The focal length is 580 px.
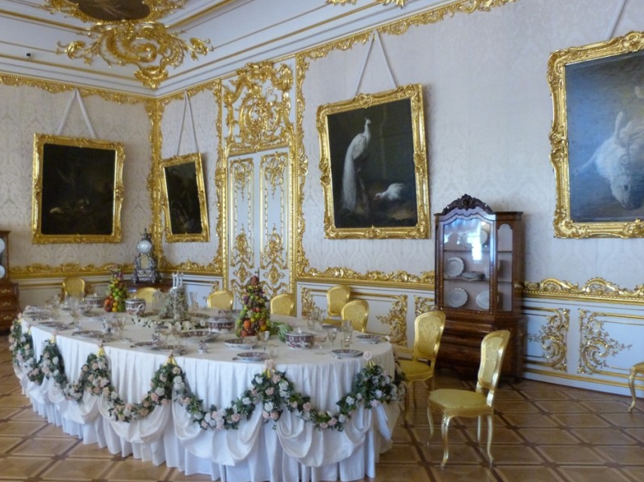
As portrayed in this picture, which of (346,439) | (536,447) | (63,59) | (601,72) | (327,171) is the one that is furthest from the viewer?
(63,59)

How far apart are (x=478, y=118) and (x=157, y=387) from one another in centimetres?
482

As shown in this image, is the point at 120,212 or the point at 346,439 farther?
the point at 120,212

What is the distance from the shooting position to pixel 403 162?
731 centimetres

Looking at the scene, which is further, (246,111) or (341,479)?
(246,111)

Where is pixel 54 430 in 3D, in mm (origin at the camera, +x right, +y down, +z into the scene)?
(-2202, 1563, 4604)

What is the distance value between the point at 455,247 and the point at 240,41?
5.10m

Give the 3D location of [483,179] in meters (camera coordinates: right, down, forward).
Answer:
(1.84, -0.70, 6.73)

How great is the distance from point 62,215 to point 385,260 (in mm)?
5956

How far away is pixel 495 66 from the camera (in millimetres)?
6633

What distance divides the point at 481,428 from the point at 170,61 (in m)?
4.85

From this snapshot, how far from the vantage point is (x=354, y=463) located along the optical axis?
374cm

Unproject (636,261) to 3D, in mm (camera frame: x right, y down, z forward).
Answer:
(3052, 204, 5742)

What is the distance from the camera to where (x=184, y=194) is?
1054cm

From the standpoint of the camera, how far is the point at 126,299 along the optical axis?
5.59m

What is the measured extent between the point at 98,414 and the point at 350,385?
1.95 m

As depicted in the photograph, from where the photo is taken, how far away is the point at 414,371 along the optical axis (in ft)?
16.4

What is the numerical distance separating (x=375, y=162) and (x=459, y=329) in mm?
2488

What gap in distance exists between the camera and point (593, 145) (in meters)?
5.93

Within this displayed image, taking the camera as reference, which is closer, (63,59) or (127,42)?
(127,42)

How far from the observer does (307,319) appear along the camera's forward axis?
16.6 feet

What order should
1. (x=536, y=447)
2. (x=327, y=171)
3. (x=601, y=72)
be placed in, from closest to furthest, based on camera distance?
(x=536, y=447) < (x=601, y=72) < (x=327, y=171)

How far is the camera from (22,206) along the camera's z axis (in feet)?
31.5
